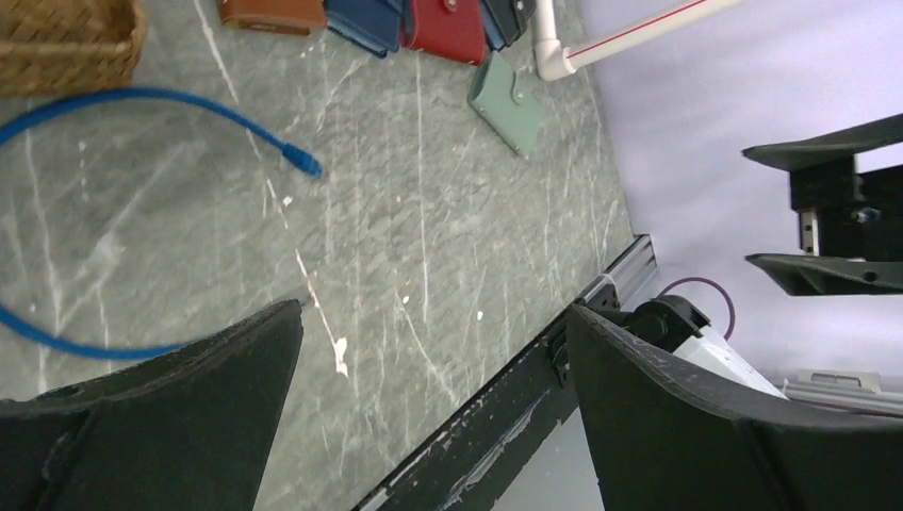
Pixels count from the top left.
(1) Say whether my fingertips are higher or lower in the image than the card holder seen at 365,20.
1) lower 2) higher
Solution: 1) lower
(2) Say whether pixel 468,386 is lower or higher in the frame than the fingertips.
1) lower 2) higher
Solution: 1) lower
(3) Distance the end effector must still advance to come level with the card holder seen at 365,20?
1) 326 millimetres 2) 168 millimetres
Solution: 1) 326 millimetres
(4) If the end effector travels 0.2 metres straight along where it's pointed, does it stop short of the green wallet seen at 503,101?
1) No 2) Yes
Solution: 2) Yes
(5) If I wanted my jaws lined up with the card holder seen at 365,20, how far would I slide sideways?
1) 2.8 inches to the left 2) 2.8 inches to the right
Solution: 1) 2.8 inches to the left
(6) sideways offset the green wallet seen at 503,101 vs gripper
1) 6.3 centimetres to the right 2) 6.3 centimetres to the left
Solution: 1) 6.3 centimetres to the right
